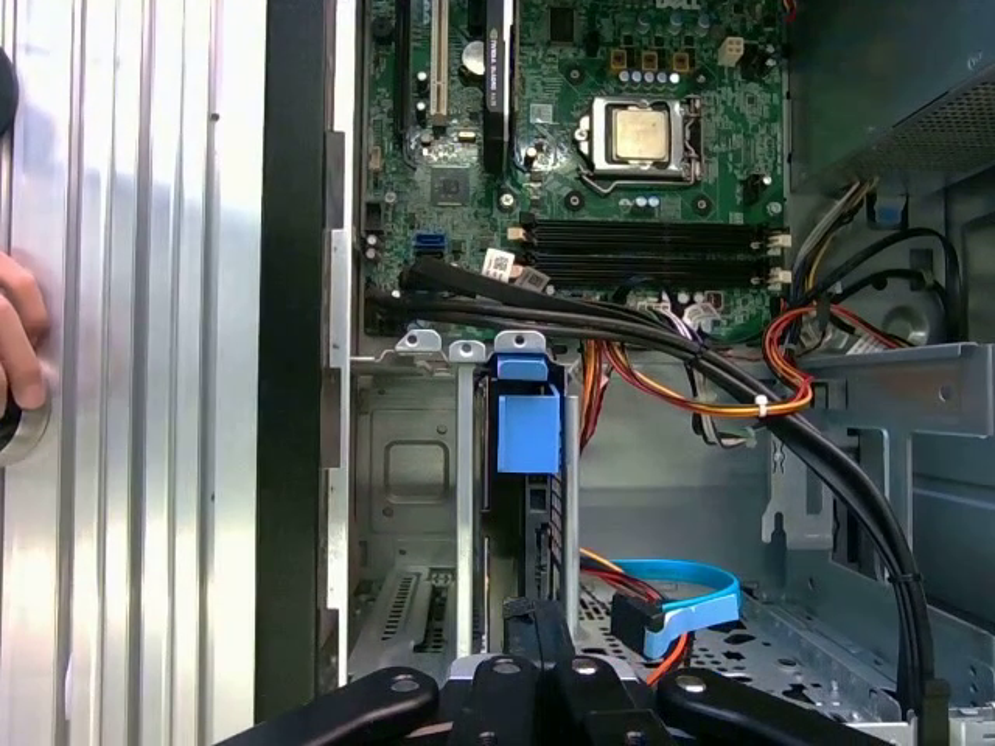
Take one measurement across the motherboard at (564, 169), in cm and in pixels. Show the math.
True size ≈ 24.4 cm
Opposite edges: (364, 169), (782, 169)
Size in the image = 782 - 364 = 418 px
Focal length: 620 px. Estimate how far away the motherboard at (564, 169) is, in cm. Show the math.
Distance = focal length × true size / size in the image = 620 × 24.4 / 418 = 36.2 cm
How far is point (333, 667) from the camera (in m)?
0.193
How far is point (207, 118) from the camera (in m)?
0.362
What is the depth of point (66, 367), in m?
0.353
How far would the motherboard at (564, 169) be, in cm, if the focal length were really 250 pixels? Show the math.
Distance = focal length × true size / size in the image = 250 × 24.4 / 418 = 14.6 cm
